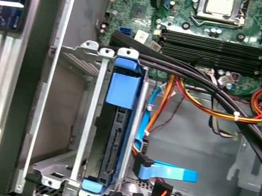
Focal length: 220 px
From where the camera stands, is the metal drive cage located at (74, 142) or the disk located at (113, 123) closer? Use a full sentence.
In the comparison between the metal drive cage located at (74, 142) and the disk located at (113, 123), the closer to the camera is the disk.
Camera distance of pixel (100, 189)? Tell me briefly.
Measured from the camera, pixel (100, 189) is 176 millimeters away.
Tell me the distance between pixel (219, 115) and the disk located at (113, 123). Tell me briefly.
Pixel (219, 115) and the disk located at (113, 123) are 115 millimeters apart.
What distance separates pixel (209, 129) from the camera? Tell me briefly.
In camera coordinates, pixel (209, 129) has a depth of 327 millimeters.
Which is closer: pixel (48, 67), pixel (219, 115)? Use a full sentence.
Of pixel (219, 115) and pixel (48, 67), the one nearer the lens is pixel (48, 67).
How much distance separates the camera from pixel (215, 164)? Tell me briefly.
From the lens, pixel (215, 164) is about 321 millimeters away.
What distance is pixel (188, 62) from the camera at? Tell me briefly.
The camera sees pixel (188, 62) at a depth of 321 millimeters.
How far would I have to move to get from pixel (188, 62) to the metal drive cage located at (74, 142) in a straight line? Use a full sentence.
The actual distance between pixel (188, 62) and the metal drive cage located at (74, 142) is close to 205 millimeters.
